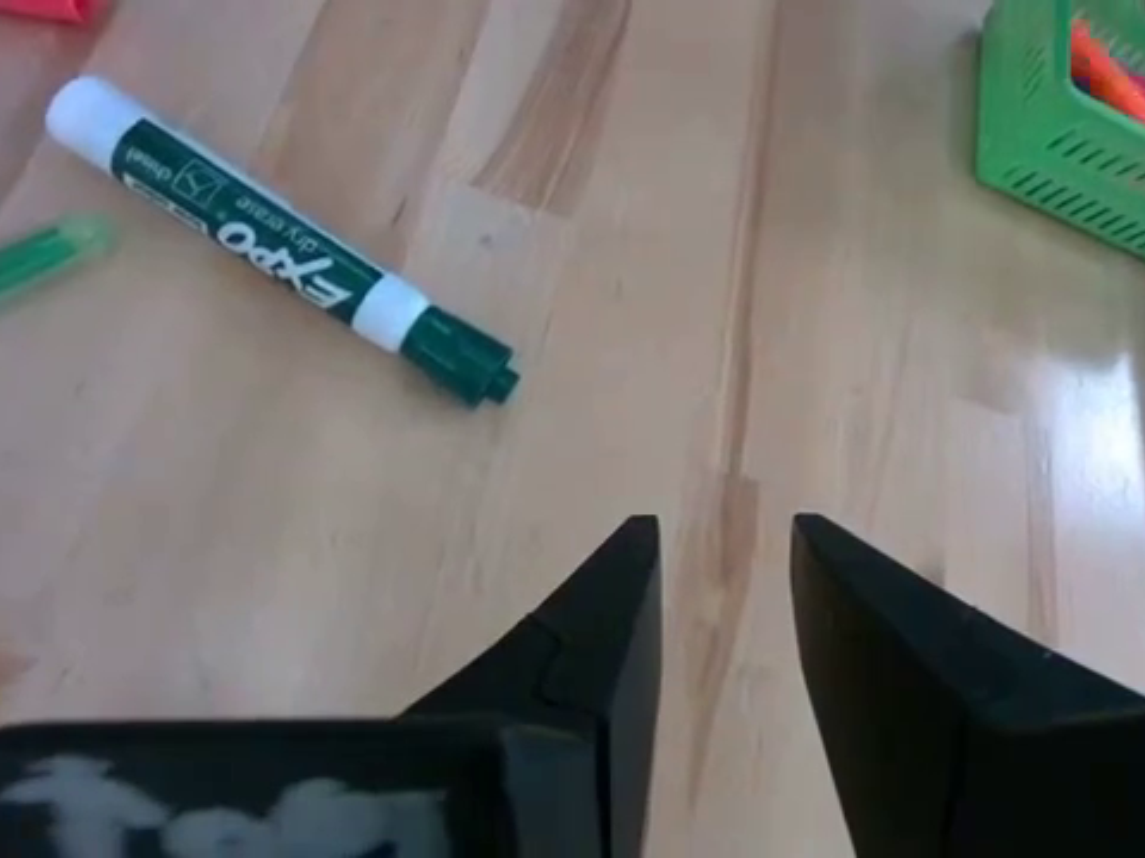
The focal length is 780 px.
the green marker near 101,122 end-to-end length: 0.120 metres
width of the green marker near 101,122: 0.016 metres
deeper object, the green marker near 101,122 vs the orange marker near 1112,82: the orange marker
